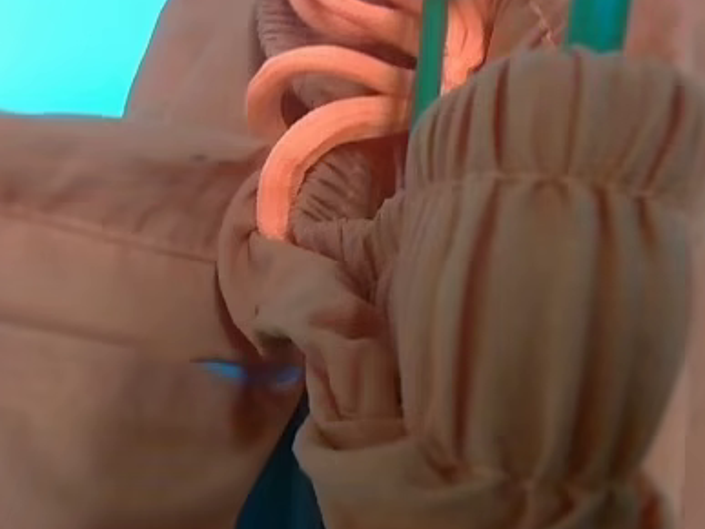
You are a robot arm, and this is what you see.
I'd like to know the distance between the spot at pixel x=316, y=425 and the spot at pixel x=388, y=383. Report lengths in cm. Tell me briefly.
Answer: Estimated: 0.8 centimetres.
Where in the image can you see the looped drawstring?
Answer: x=336, y=70
